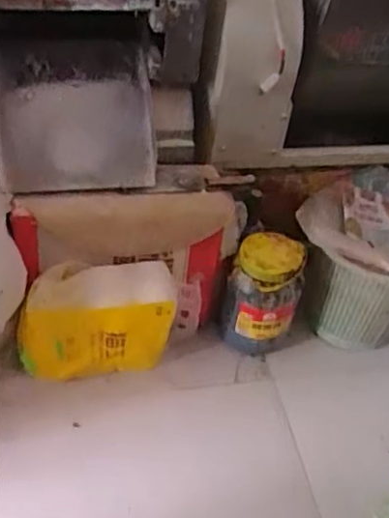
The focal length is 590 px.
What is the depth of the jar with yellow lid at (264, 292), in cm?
135.7
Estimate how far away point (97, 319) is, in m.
1.216
